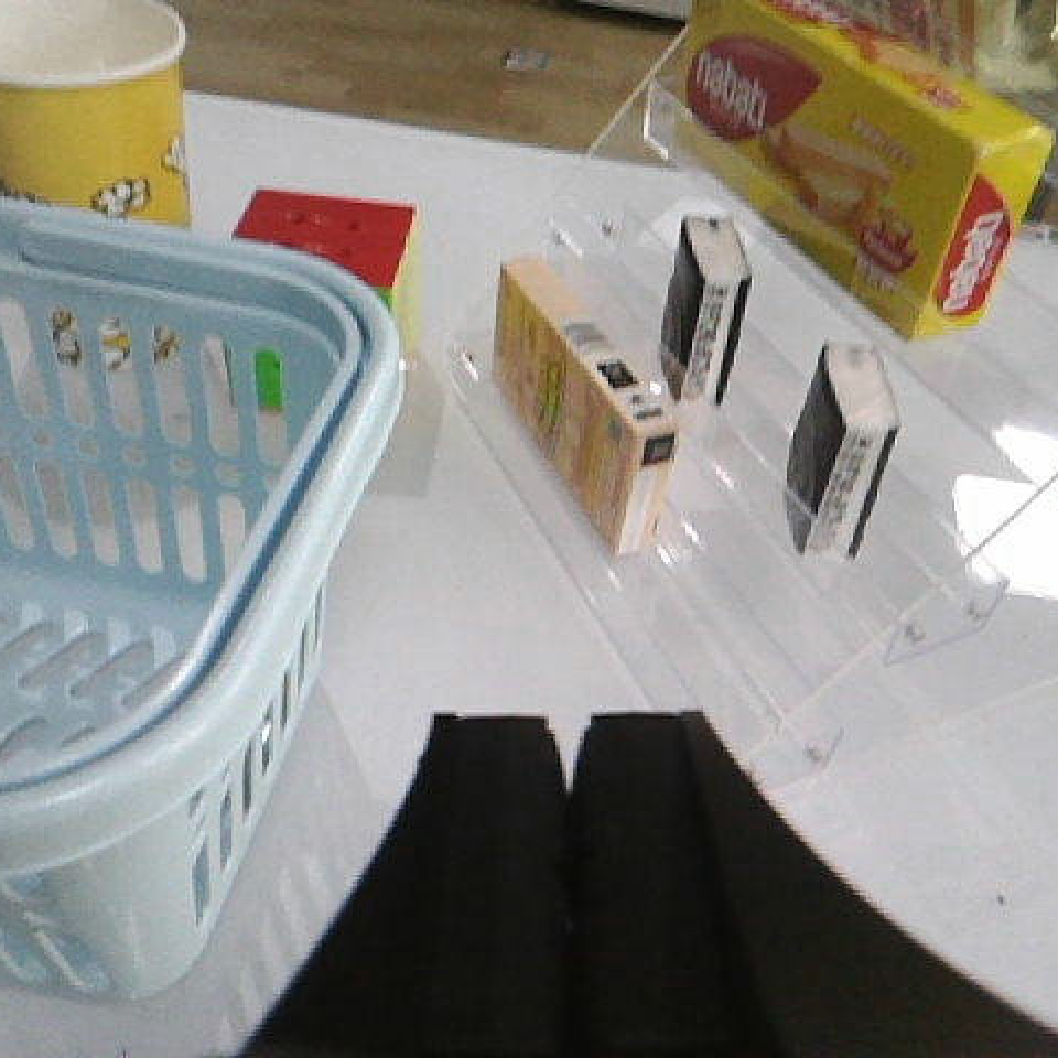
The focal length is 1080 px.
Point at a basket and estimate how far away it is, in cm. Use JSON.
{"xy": [122, 424], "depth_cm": 42.4}
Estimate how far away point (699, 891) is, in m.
0.087
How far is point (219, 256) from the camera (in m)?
0.373
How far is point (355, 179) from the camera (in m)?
0.797
